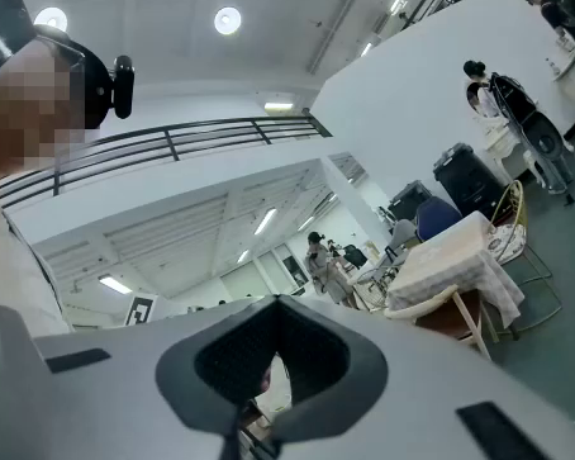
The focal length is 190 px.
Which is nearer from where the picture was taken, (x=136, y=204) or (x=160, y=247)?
(x=136, y=204)

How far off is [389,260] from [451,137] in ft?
6.623

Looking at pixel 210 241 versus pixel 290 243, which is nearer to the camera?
pixel 210 241

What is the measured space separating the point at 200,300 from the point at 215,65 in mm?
6058

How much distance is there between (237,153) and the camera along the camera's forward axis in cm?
227.7

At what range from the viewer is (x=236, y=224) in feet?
12.567

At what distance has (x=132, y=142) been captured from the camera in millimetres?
1872

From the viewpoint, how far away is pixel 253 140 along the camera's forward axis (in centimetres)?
273.8

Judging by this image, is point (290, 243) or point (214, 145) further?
point (290, 243)

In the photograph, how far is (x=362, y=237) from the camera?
17.924 feet

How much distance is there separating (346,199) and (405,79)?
2.164 m

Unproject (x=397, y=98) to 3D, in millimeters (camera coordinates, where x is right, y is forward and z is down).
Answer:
(1781, 2375, -2031)

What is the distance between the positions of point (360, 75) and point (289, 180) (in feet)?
7.729

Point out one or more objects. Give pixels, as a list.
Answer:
- chair [455, 313]

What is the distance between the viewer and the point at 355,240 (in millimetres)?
5615

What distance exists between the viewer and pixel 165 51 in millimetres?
2146

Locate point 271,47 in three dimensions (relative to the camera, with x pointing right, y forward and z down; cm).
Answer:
(-33.3, 323.0, -417.8)

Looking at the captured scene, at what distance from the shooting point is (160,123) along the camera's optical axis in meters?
2.374
